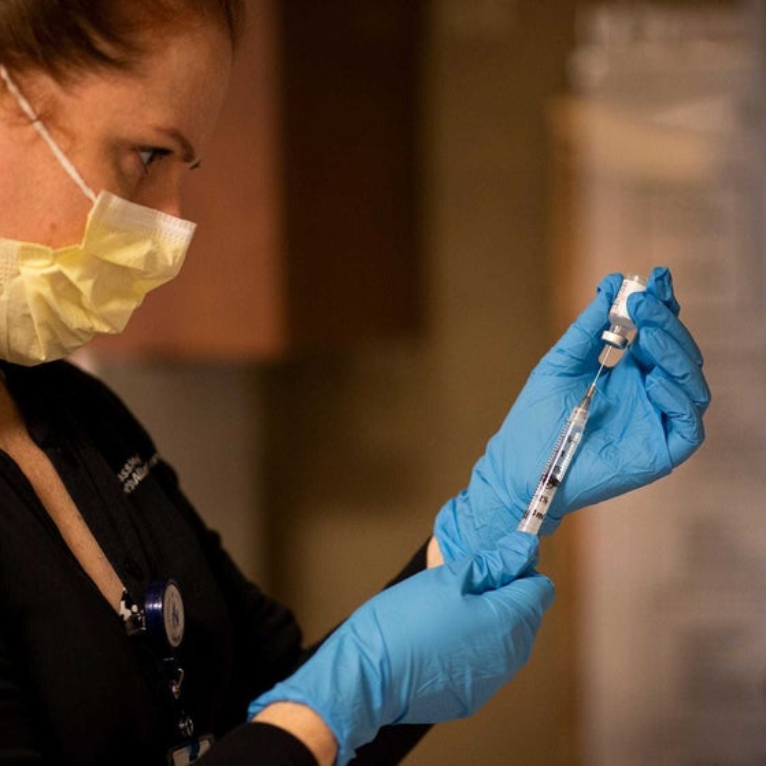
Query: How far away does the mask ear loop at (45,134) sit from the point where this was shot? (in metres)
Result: approx. 0.802 metres
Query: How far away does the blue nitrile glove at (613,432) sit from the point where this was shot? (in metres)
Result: approx. 0.870 metres
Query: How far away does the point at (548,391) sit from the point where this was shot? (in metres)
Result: approx. 0.883 metres
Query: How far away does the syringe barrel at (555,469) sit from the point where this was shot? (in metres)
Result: approx. 0.860 metres
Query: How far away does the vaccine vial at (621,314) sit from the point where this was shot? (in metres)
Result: approx. 0.846 metres
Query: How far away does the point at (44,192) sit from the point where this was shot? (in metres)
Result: approx. 0.809 metres
